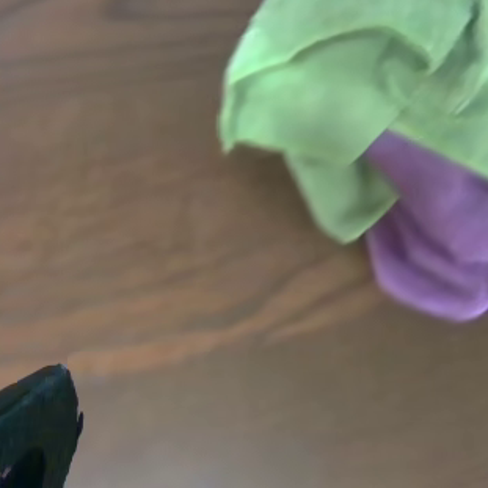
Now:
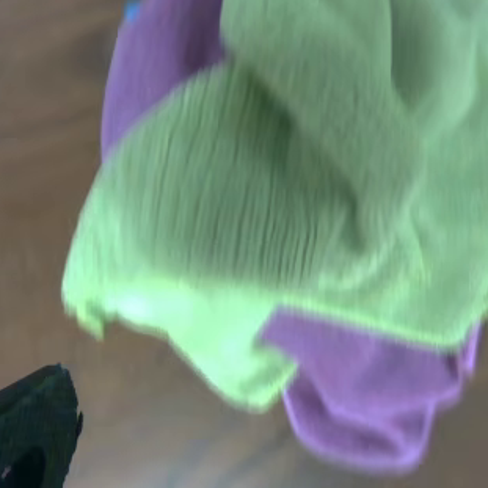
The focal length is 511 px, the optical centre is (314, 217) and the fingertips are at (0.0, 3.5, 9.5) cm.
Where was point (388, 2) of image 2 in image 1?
out of view
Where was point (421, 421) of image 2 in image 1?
out of view
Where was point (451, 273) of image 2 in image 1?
out of view
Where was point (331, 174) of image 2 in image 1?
out of view
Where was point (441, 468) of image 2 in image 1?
out of view
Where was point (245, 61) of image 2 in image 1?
out of view
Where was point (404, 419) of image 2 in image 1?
[477, 267]
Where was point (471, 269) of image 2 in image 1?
out of view
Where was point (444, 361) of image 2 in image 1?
out of view
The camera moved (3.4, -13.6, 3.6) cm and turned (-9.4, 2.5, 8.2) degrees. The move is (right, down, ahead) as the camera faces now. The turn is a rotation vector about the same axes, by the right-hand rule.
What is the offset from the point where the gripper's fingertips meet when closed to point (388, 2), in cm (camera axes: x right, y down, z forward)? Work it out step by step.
Same point in image 1: out of view, so can't triangulate
Estimated depth ≈ 19.8 cm
Right of the camera = (x − centre x) × depth ÷ focal length = (388 − 314) × 19.8 ÷ 511 = 2.9 cm
Down from the camera = (y − centre y) × depth ÷ focal length = (2 − 217) × 19.8 ÷ 511 = -8.3 cm
From the fingertips = (right, down, depth) − fingertips = (2.9, -8.3, 19.8) − (0.0, 3.5, 9.5) = (2.9, -11.8, 10.3) cm
Is that point where the fingertips would close? no
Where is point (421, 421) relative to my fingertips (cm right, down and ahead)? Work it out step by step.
Same point in image 1: out of view, so can't triangulate
Estimated depth ≈ 26.6 cm
Right of the camera = (x − centre x) × depth ÷ focal length = (421 − 314) × 26.6 ÷ 511 = 5.6 cm
Down from the camera = (y − centre y) × depth ÷ focal length = (421 − 217) × 26.6 ÷ 511 = 10.6 cm
From the fingertips = (right, down, depth) − fingertips = (5.6, 10.6, 26.6) − (0.0, 3.5, 9.5) = (5.6, 7.1, 17.1) cm
Is that point where the fingertips would close? no
